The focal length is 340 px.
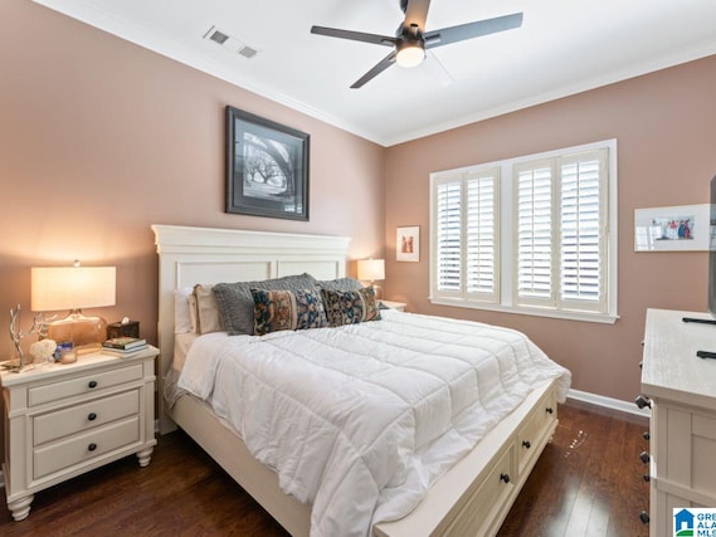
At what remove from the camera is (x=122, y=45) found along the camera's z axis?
2351 millimetres

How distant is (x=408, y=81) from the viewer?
124 inches

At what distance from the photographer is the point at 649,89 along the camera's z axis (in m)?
2.89

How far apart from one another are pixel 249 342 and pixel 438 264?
273 centimetres

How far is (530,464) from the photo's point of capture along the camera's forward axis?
198cm

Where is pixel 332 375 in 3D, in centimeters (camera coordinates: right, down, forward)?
(-12, 50, 157)

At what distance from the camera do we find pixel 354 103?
362 cm

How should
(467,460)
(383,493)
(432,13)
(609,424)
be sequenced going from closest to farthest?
(383,493)
(467,460)
(432,13)
(609,424)

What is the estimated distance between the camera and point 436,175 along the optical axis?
419 cm

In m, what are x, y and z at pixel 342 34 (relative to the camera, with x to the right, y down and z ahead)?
(-0.09, -1.41, 2.02)

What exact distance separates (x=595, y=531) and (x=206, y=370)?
2196mm

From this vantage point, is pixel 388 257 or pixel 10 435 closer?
pixel 10 435

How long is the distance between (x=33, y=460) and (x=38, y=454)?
3 cm

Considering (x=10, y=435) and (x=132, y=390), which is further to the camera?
(x=132, y=390)

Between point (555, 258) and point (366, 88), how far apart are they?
8.07 feet

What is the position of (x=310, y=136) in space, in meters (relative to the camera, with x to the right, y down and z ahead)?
(-0.53, -1.44, 3.65)

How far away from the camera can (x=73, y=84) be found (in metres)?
2.14

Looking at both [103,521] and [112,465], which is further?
[112,465]

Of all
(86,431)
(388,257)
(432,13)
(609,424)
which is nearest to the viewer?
(86,431)

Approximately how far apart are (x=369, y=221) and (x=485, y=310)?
5.95ft

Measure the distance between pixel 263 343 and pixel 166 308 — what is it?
3.11 feet

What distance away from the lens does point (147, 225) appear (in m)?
2.49

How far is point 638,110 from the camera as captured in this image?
2.94 m
